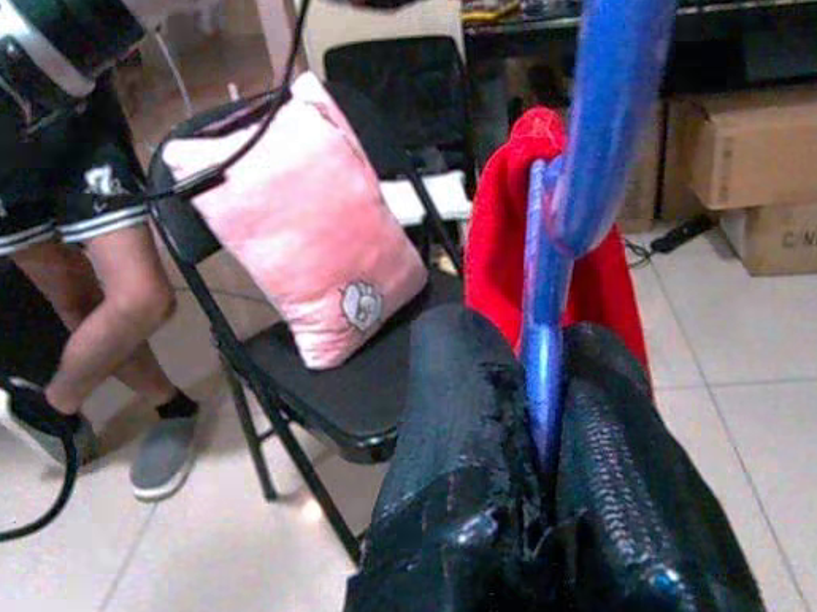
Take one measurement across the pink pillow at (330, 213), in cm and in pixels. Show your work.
Real size ~ 22.7 cm
Endpoints: (248, 271), (377, 181)
Size in pixels = sqrt((377 - 248)**2 + (271 - 181)**2) = 157 px
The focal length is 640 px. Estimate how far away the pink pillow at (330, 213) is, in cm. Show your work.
Distance from the camera = focal length * real size / size in pixels = 640 * 22.7 / 157 = 92.5 cm
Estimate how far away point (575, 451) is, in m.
0.067
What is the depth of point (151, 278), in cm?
112.3
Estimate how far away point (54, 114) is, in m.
0.294
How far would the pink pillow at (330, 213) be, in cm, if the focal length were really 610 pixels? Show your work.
Distance from the camera = focal length * real size / size in pixels = 610 * 22.7 / 157 = 88.2 cm
